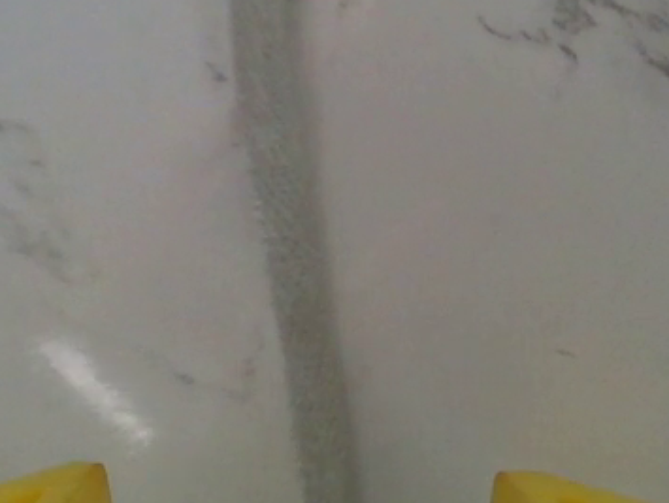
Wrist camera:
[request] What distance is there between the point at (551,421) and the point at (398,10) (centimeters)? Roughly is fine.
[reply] 6cm
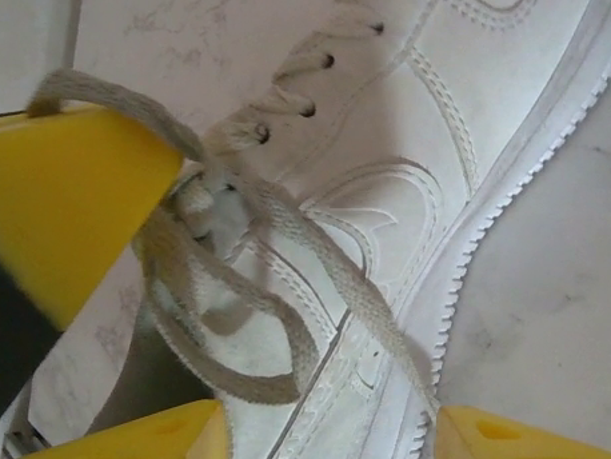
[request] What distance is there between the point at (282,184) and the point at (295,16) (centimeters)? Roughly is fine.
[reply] 18cm
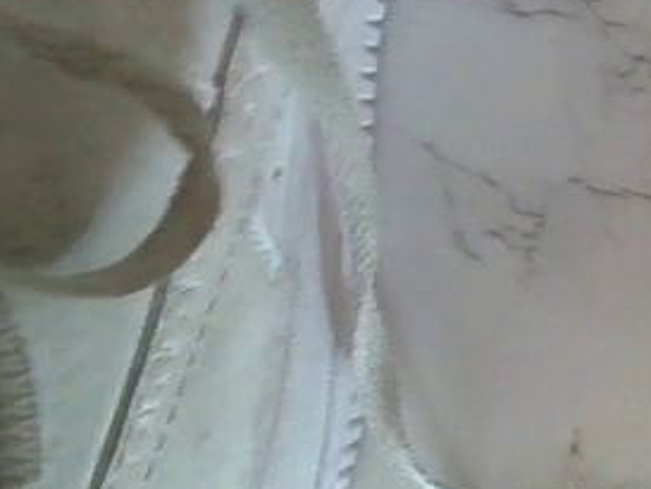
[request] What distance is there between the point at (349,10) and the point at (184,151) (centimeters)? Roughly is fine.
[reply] 7cm
